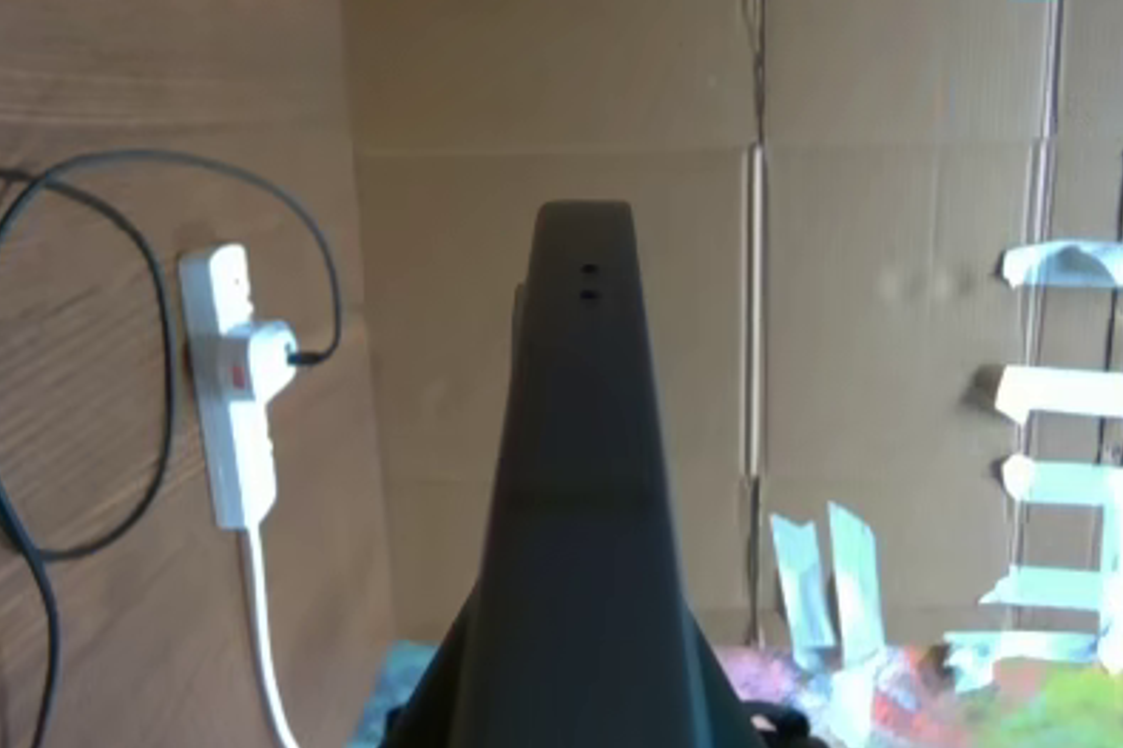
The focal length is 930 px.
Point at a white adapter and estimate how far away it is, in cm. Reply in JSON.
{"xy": [240, 348], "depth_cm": 62.9}
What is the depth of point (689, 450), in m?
1.068
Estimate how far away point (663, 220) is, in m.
1.010
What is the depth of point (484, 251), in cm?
103.0
